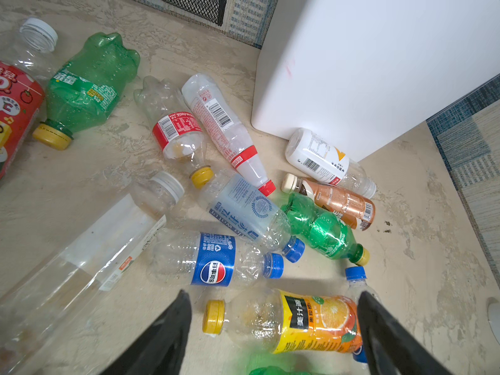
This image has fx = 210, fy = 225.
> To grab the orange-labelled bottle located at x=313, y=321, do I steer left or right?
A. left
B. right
B
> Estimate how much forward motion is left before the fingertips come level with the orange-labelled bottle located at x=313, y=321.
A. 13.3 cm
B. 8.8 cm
B
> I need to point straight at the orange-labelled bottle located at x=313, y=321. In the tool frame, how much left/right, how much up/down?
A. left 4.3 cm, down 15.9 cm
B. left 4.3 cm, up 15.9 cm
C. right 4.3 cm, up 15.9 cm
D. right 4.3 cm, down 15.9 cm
D
